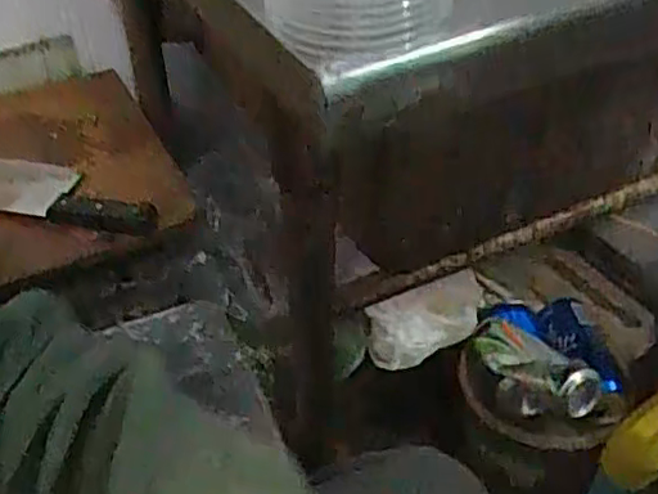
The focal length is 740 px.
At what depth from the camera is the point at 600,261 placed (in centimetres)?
102.8

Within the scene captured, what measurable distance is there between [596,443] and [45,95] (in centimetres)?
76.3

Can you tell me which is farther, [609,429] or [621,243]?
[621,243]

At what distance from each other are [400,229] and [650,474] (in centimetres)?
40.8

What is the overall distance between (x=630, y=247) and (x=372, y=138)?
538mm

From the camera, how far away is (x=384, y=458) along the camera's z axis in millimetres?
489

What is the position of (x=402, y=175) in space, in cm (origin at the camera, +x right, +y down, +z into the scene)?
(7.0, -6.8, 70.8)

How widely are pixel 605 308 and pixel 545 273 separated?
0.333ft

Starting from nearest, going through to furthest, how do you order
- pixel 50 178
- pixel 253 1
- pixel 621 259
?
pixel 253 1 → pixel 50 178 → pixel 621 259

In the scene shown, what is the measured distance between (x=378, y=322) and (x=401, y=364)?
74 millimetres

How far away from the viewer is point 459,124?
0.54 metres

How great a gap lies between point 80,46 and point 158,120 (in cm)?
14.1

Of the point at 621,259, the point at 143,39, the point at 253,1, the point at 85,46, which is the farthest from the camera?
the point at 621,259

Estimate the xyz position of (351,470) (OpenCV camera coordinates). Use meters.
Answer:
(0.015, 0.147, 0.492)

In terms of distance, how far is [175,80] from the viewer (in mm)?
843

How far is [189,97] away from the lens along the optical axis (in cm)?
84.2

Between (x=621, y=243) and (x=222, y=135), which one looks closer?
(x=222, y=135)

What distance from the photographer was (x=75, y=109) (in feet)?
2.75

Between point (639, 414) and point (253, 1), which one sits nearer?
point (253, 1)

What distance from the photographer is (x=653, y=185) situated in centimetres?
72.1

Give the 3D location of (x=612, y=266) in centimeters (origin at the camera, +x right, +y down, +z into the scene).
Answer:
(38.7, 2.7, 103.2)

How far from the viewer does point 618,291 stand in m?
1.05

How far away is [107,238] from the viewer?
717 mm
